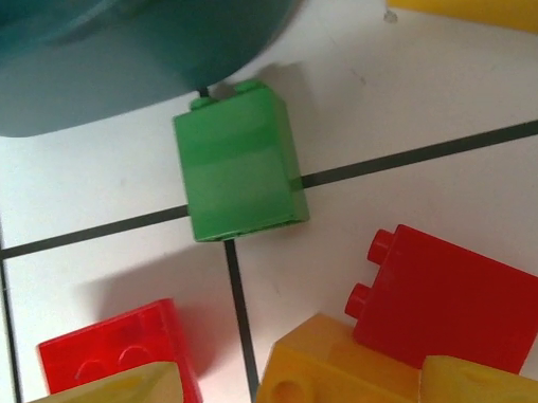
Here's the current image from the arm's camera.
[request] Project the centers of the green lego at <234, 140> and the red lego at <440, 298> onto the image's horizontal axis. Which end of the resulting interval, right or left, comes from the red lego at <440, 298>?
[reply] right
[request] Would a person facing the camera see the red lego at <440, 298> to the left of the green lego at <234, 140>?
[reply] yes
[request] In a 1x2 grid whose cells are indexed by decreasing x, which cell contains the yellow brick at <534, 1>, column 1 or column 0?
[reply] column 0
